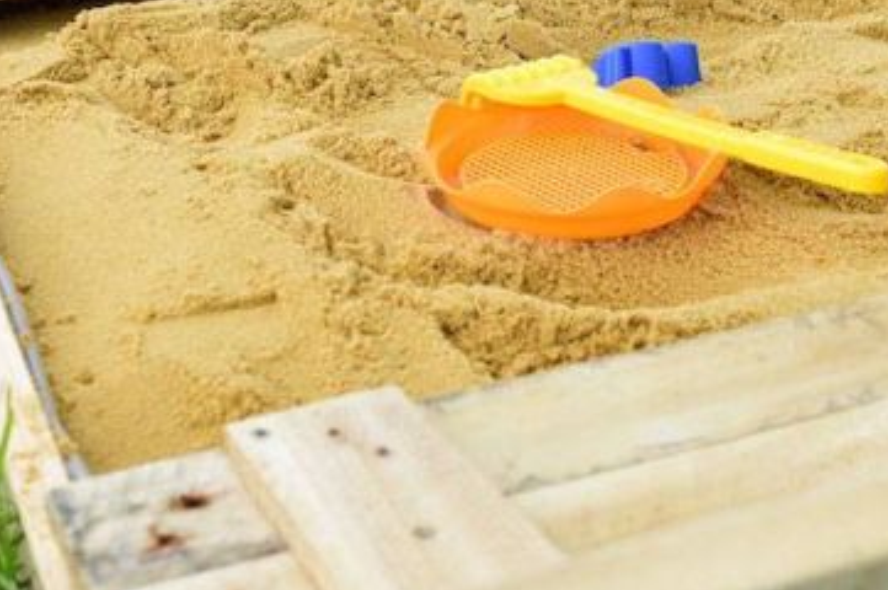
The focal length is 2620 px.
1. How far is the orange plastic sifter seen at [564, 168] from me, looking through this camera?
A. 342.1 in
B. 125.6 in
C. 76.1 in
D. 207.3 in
C
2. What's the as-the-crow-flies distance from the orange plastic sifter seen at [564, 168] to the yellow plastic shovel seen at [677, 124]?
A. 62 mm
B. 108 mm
B
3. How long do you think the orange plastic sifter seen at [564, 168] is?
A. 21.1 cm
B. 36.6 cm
A
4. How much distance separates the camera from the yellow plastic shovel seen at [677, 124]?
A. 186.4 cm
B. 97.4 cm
A
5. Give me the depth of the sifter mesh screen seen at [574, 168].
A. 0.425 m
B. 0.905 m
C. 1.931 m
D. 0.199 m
C
